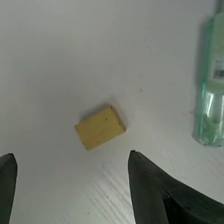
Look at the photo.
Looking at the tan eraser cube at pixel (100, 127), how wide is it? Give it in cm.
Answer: Just about 2.2 cm.
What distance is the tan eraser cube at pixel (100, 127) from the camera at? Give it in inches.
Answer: Somewhere near 8.8 in.
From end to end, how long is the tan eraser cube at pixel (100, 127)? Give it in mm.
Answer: 34 mm, roughly.
